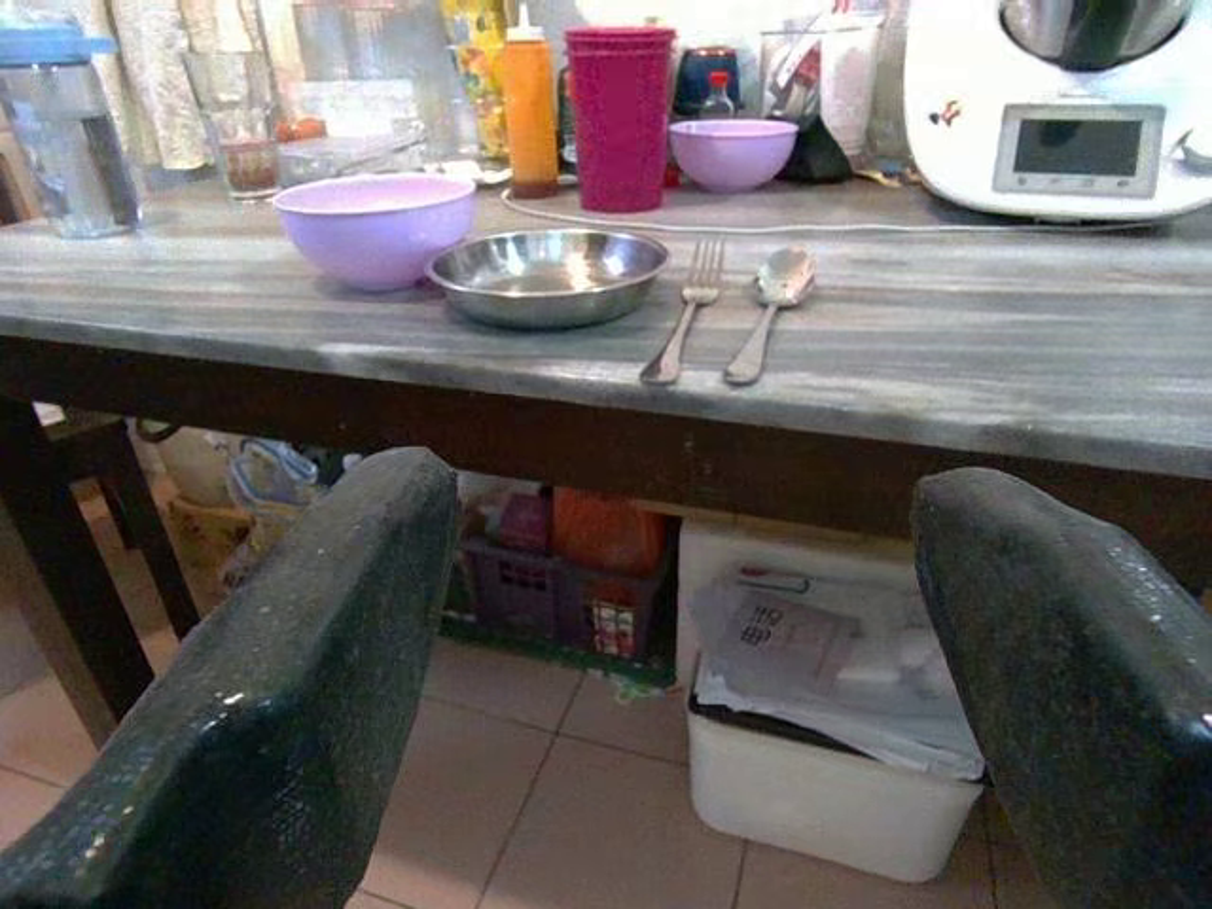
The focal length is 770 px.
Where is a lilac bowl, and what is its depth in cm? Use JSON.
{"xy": [375, 226], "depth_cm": 51.3}
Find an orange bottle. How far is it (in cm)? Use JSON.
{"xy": [529, 105], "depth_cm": 80.5}
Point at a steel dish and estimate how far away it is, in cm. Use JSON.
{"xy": [548, 277], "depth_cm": 56.3}
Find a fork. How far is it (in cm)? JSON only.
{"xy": [690, 300], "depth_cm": 51.7}
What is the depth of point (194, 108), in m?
1.186
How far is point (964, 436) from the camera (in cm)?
36.4
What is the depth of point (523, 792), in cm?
103.0
